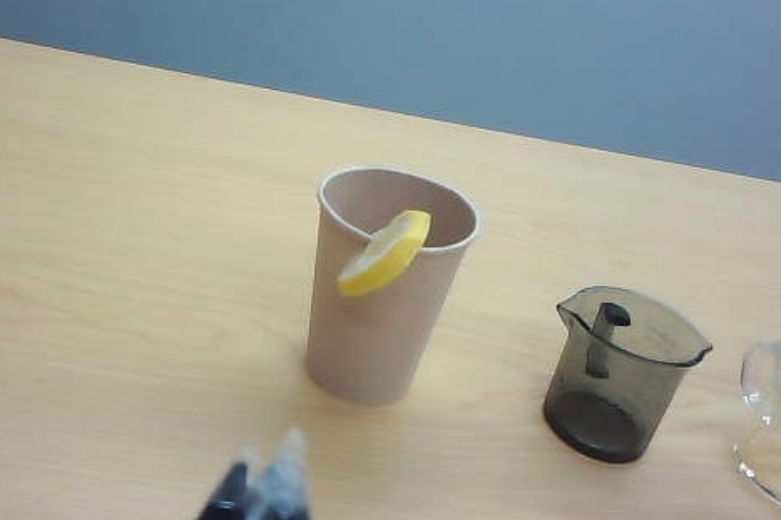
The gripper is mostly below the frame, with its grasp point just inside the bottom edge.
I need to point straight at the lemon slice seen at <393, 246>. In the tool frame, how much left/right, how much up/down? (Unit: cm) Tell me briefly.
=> It's 3.2 centimetres right and 7.8 centimetres down.
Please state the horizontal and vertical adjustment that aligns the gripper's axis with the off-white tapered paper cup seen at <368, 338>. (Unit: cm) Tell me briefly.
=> The gripper should go 2.5 centimetres right and 14.1 centimetres down.
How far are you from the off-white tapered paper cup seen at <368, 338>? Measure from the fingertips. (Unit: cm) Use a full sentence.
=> The gap from the gripper tips to the off-white tapered paper cup seen at <368, 338> is around 24.5 centimetres.
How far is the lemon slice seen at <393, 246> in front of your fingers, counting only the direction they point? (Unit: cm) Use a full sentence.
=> The approach-axis offset between the TCP and the lemon slice seen at <393, 246> is 17.7 centimetres.
